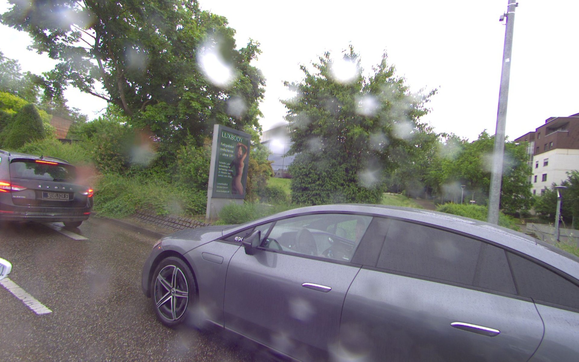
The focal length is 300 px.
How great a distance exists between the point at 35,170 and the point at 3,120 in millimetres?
23926

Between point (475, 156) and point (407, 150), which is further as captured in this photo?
point (475, 156)

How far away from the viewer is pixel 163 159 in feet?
36.6

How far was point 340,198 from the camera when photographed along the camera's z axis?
7198 millimetres

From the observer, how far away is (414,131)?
327 inches

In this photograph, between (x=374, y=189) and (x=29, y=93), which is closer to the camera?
(x=374, y=189)

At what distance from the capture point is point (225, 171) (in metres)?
8.47

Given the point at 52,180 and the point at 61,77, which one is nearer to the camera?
the point at 52,180

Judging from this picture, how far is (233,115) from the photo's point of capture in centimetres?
1341

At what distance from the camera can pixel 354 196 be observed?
7.27 meters

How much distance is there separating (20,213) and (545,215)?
214ft

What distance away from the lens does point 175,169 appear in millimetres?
11236

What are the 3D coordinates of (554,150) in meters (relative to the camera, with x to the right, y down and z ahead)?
(45.94, -6.51, 51.94)

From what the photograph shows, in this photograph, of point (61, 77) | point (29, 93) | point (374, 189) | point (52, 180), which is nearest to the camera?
point (52, 180)

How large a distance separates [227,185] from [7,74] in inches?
2084

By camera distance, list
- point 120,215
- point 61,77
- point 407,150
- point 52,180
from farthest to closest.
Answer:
point 61,77 → point 120,215 → point 407,150 → point 52,180

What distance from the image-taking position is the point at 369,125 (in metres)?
6.46

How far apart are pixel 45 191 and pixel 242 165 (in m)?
4.74

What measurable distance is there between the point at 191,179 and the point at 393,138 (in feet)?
20.7

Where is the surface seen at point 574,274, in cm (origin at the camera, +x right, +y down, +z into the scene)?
(159, 46, 167)

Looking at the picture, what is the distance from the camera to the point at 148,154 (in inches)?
419

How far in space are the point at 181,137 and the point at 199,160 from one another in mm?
1871

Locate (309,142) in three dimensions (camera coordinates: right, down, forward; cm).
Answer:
(49, -118, 781)
